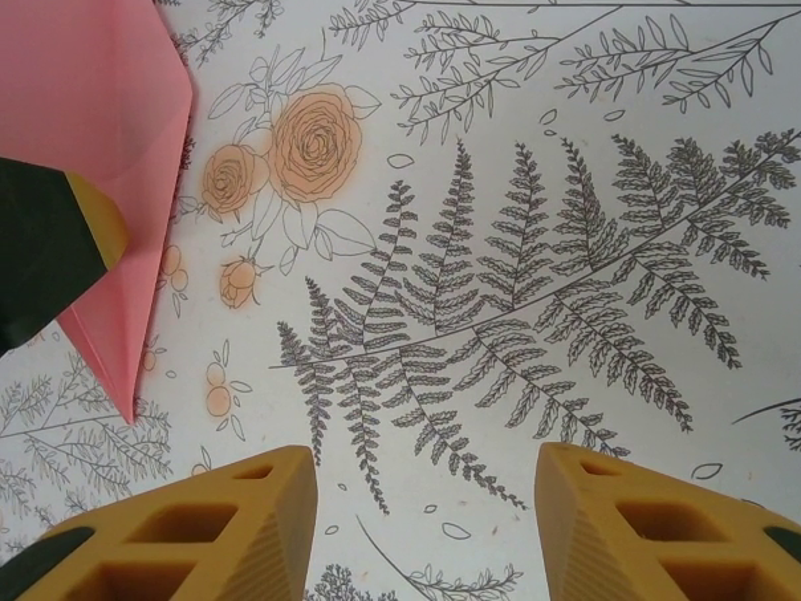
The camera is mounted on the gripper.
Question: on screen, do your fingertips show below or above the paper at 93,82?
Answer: The fingertips appear below the paper at 93,82 in the picture.

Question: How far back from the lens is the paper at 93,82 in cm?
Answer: Around 22.5 cm.

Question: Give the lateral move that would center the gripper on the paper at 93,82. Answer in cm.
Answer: From here, 14.4 cm left.

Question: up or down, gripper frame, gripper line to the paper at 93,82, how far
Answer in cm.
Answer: 5.0 cm up relative to the gripper axis.

